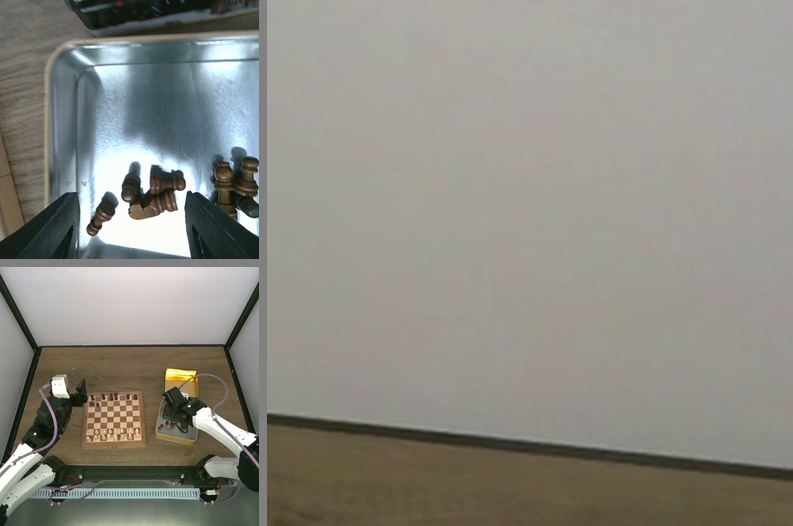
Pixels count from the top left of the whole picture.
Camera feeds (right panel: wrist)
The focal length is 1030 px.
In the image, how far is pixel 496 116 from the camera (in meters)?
0.603

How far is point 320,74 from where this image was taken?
0.568m

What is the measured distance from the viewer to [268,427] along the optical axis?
619 millimetres

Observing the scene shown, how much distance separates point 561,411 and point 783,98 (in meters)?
0.248

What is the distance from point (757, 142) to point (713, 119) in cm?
3.5

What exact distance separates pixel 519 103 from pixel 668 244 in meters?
0.140

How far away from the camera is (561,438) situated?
72.4cm

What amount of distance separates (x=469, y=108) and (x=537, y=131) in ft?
0.144

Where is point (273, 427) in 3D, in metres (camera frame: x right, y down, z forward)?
(-0.160, 0.102, 0.621)

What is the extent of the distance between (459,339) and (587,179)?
5.16 inches

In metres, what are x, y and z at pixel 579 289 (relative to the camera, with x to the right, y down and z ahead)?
(0.030, 0.018, 0.670)

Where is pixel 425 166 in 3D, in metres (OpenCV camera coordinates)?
(-0.062, -0.056, 0.607)

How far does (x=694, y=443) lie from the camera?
2.465ft

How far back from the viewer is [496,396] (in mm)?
694

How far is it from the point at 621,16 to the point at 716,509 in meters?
0.317

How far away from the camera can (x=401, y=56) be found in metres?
0.575

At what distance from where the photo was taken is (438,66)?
1.908 feet

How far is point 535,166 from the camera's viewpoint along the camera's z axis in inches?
24.53
